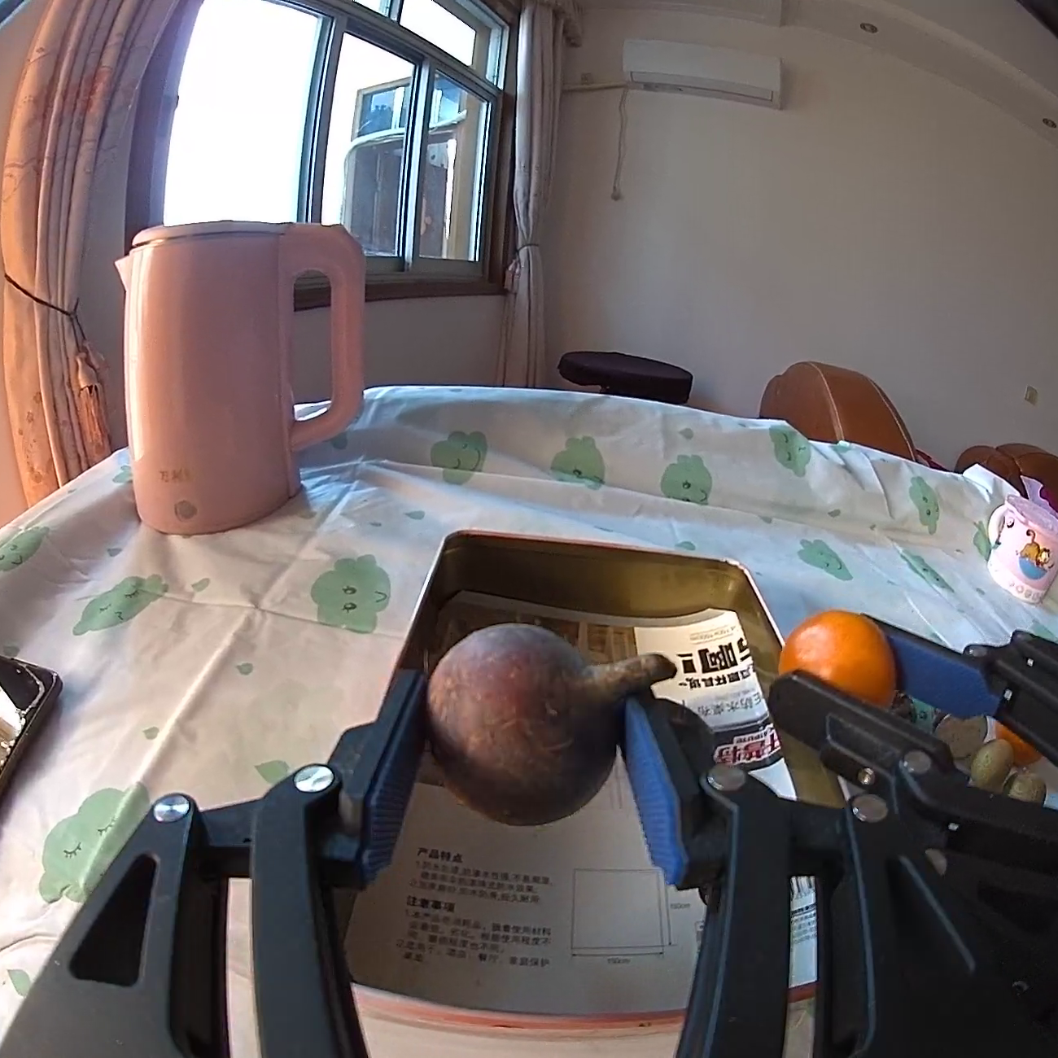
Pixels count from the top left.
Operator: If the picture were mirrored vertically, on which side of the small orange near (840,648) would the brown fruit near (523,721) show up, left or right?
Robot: Left.
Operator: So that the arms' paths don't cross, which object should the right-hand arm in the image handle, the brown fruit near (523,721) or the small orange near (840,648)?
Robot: The small orange.
